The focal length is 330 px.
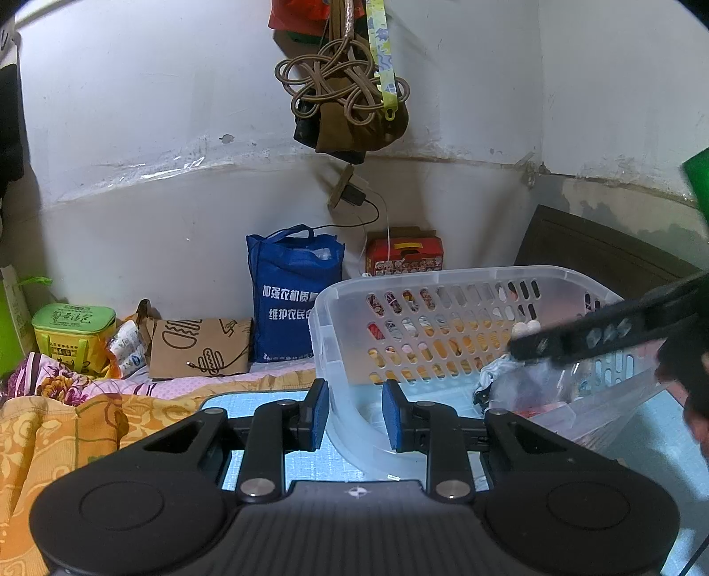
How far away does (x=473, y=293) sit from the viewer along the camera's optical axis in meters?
0.306

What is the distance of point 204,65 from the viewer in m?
0.646

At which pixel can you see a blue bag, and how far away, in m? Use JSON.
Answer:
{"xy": [290, 292], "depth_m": 0.866}

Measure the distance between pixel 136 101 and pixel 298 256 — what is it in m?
0.666

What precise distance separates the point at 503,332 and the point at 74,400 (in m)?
0.909

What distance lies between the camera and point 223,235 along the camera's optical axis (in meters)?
0.877

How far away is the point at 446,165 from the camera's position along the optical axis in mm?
1026

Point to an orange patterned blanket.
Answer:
(53, 438)

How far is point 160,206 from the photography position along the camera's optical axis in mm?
773

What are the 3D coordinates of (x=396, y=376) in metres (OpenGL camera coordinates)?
(0.041, -0.060, -0.315)

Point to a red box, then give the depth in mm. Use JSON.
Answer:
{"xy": [405, 252], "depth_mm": 1064}

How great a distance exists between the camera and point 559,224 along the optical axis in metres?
1.080

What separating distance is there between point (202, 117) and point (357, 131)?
1.442ft

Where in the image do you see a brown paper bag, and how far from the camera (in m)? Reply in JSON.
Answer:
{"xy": [199, 350], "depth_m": 0.887}

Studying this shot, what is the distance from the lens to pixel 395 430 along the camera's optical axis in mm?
102

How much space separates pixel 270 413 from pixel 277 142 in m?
0.909

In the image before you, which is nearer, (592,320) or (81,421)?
(592,320)

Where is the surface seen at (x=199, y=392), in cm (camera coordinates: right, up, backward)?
(-35.8, -18.0, -69.3)

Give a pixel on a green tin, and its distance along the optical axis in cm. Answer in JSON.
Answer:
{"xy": [73, 328], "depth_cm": 67.1}

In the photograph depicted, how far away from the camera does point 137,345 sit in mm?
823

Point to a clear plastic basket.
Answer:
(443, 283)

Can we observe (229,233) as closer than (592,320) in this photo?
No

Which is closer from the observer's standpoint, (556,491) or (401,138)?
(556,491)
